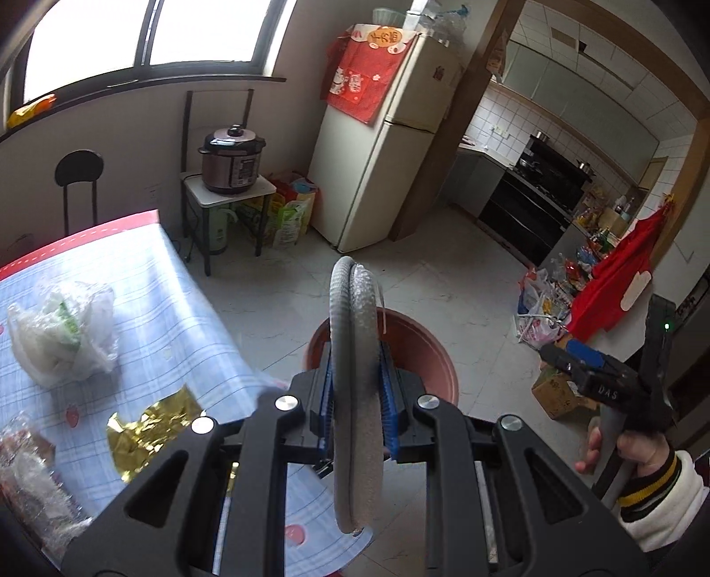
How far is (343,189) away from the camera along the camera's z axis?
1.494 metres

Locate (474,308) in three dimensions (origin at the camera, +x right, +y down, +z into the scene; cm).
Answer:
(83.9, 16.8, 180.0)

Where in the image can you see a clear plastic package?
(30, 480)

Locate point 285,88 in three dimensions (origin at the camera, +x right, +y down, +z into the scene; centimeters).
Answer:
(-39.1, -109.4, 120.2)

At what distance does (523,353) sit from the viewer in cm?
163.8

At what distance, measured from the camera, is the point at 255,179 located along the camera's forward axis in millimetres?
1144

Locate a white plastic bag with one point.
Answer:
[62, 332]

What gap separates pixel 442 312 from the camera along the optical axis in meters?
1.657

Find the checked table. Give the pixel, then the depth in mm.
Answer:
(155, 310), 301 mm

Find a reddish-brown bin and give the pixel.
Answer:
(437, 368)

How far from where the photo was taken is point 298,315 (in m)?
1.300

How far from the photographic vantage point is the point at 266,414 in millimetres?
69

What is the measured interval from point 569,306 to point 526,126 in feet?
7.403

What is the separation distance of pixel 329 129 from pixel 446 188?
5.515 ft

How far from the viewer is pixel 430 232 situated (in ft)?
7.762

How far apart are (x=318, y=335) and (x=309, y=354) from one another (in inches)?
1.46

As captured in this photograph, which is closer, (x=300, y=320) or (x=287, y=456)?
(x=287, y=456)

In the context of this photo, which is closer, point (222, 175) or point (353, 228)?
point (222, 175)

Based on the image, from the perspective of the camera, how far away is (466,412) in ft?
3.879

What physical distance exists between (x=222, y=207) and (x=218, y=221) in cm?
7.6

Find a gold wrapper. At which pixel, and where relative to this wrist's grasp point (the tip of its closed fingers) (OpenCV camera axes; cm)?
(151, 421), offset (-21.1, 10.8, 6.7)

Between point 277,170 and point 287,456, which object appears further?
point 277,170
